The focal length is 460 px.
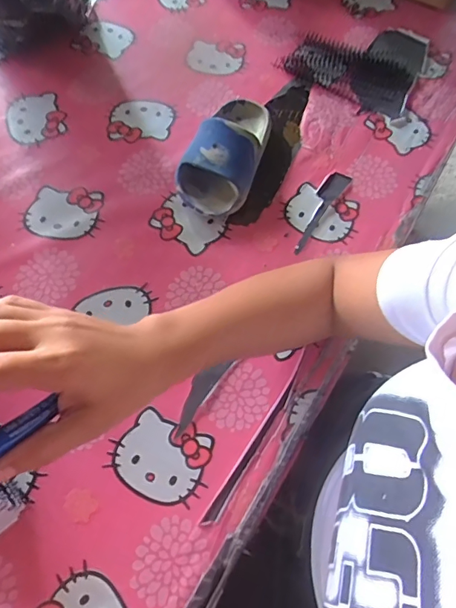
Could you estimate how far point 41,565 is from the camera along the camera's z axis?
1.224ft

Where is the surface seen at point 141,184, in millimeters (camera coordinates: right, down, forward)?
(-102, -142, 544)

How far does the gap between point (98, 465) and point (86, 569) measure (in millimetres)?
79

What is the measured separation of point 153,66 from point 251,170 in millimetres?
247

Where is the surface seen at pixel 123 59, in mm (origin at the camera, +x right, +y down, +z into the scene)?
(-146, -340, 641)

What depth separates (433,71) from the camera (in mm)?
648

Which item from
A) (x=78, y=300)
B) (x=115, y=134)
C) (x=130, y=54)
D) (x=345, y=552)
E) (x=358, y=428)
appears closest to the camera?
(x=345, y=552)

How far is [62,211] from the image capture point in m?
0.523

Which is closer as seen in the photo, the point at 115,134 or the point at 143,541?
the point at 143,541

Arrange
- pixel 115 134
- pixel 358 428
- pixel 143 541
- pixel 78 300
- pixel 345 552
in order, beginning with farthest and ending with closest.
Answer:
1. pixel 115 134
2. pixel 78 300
3. pixel 143 541
4. pixel 358 428
5. pixel 345 552

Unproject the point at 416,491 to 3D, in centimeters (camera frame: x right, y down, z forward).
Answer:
(9.9, 9.8, 24.2)

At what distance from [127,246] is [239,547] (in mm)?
318

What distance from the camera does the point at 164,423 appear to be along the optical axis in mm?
426

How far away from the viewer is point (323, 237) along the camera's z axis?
1.718ft

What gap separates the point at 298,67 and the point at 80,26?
31.4 cm

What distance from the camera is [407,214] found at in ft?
1.762

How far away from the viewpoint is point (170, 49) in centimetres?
65.9

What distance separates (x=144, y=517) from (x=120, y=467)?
4.7 centimetres

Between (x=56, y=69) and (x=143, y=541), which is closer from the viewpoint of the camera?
(x=143, y=541)

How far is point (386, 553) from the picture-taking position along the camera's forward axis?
0.240 m

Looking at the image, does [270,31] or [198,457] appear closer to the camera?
[198,457]

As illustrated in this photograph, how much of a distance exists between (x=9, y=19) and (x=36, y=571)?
0.622 m

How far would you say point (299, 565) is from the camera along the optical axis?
0.483 metres
